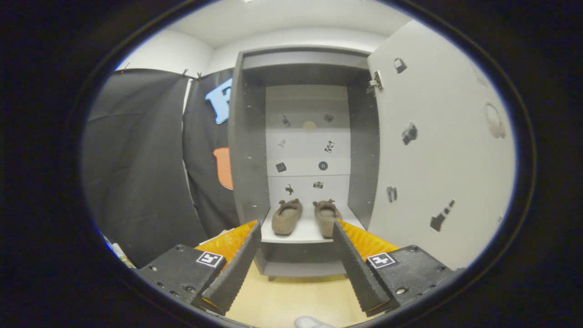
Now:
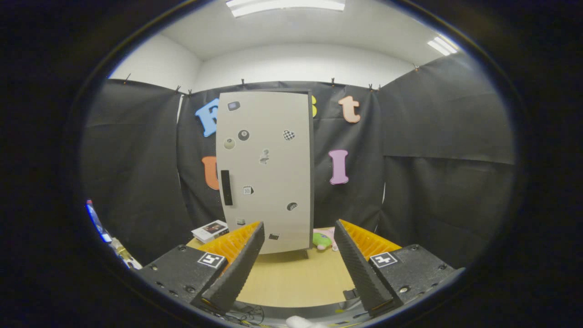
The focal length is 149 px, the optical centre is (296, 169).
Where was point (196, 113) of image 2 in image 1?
[207, 96]
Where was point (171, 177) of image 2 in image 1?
[176, 175]
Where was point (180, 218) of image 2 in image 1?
[188, 224]
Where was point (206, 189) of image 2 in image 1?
[219, 189]
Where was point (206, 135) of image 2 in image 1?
[218, 121]
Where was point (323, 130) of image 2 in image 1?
hidden
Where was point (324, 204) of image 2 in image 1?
hidden
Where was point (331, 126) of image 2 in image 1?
hidden
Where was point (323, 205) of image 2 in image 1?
hidden
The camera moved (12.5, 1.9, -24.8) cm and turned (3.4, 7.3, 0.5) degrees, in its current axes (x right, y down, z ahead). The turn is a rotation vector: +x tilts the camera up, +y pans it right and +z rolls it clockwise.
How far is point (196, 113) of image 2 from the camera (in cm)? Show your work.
Same point in image 1: (207, 96)
Lens distortion: too large to triangulate
Estimated depth ≈ 103.0 cm
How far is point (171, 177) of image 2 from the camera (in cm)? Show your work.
Same point in image 1: (176, 175)
Lens distortion: too large to triangulate
Estimated depth ≈ 91.9 cm
